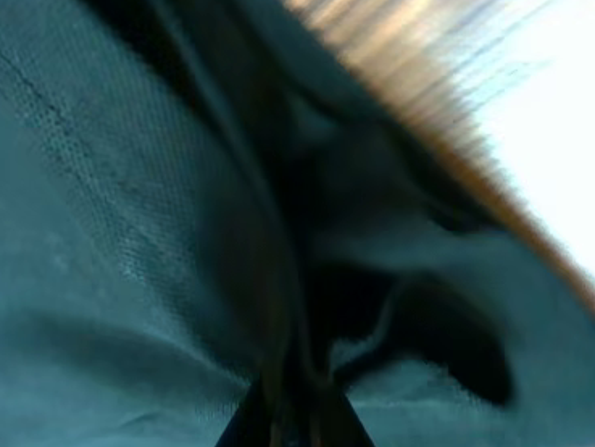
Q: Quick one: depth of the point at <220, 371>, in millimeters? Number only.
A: 136
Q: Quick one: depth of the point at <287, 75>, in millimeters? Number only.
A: 91
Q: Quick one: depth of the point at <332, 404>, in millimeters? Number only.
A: 78
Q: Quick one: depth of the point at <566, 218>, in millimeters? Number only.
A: 105
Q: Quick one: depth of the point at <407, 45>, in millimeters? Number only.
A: 87
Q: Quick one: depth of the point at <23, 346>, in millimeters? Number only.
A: 155
